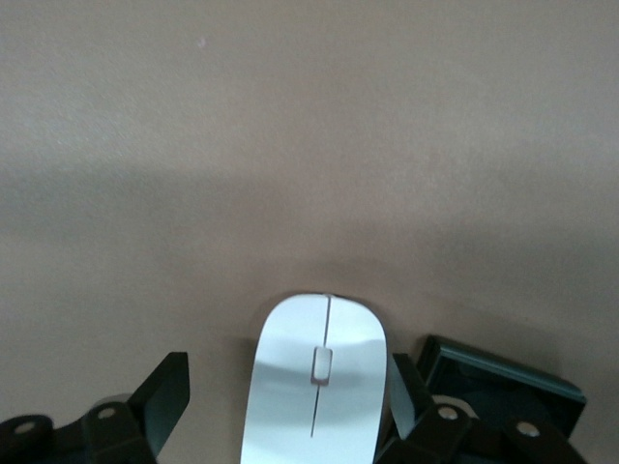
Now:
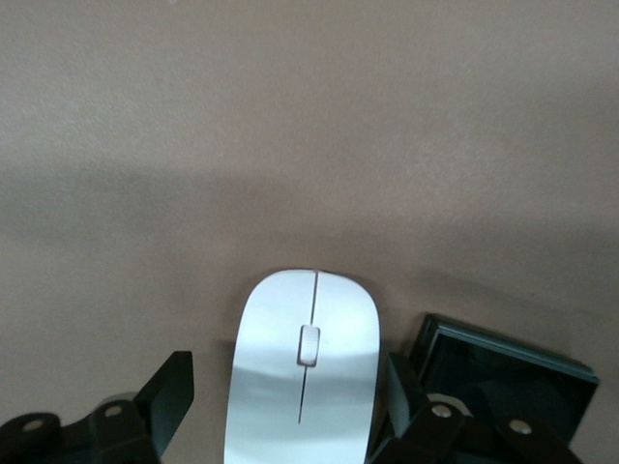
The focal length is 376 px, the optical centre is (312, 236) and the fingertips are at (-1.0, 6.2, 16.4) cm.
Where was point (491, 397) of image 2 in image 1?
[490, 414]
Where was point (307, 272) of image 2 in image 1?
[320, 296]
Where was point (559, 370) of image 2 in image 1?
[550, 390]
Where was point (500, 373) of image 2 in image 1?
[496, 394]
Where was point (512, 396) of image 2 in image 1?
[507, 414]
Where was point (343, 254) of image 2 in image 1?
[352, 276]
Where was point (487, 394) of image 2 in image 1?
[486, 412]
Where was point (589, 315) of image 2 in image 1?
[578, 339]
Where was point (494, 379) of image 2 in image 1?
[491, 399]
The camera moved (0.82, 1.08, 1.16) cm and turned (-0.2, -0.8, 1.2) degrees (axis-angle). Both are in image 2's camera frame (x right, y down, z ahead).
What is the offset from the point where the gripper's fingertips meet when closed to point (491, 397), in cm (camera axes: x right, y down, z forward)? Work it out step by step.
In image 1: (490, 414)
Lens distortion: small
Corrected for the turn = (490, 414) rotated by (0.2, 0.8, -1.2) degrees = (500, 410)
Disparity in y = 410 − 397 = 13 px
Pixels from centre = 410 − 236 = 174 px
Depth = (focal length × move down − pixels from centre × move ahead) / disparity = (376 × 1.08 − 174 × 1.16) / 13 = (406.08 − 201.84) / 13 = 204.24 / 13 = 15.7 cm
Right of the camera = (x − centre x) × depth / focal length = (491 − 312) × 15.7 / 376 = 7.5 cm
Down from the camera = (y − centre y) × depth / focal length = (397 − 236) × 15.7 / 376 = 6.7 cm
From the fingertips = (right, down, depth) − fingertips = (7.5, 6.7, 15.7) − (-1.0, 6.2, 16.4) = (8.5, 0.5, -0.7) cm
Between the fingers? no
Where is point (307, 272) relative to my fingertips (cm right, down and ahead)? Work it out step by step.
In image 1: (320, 296)
Lens distortion: small
Corrected for the turn = (320, 296) rotated by (0.2, 0.8, -1.2) degrees = (326, 294)
Disparity in y = 294 − 272 = 22 px
Pixels from centre = 294 − 236 = 58 px
Depth = (focal length × move down − pixels from centre × move ahead) / disparity = (376 × 1.08 − 58 × 1.16) / 22 = (406.08 − 67.28) / 22 = 338.8 / 22 = 15.4 cm
Right of the camera = (x − centre x) × depth / focal length = (307 − 312) × 15.4 / 376 = -0.2 cm
Down from the camera = (y − centre y) × depth / focal length = (272 − 236) × 15.4 / 376 = 1.5 cm
From the fingertips = (right, down, depth) − fingertips = (-0.2, 1.5, 15.4) − (-1.0, 6.2, 16.4) = (0.8, -4.7, -1.0) cm
Between the fingers? no
